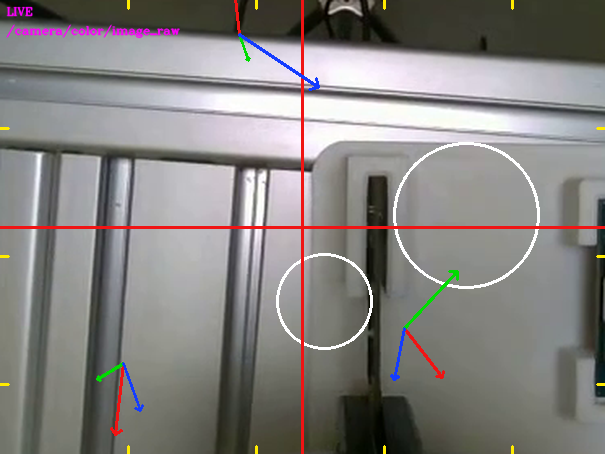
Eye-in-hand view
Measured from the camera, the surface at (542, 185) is 6.9 inches away.
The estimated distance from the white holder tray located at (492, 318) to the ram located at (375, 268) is 1.7 inches.
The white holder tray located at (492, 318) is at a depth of 7.0 inches.
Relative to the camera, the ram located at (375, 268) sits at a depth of 6.2 inches.
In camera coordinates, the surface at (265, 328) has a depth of 7.5 inches.
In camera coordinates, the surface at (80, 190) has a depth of 7.5 inches.
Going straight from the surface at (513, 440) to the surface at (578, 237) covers 2.4 inches.
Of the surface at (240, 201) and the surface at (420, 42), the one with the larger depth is the surface at (420, 42).
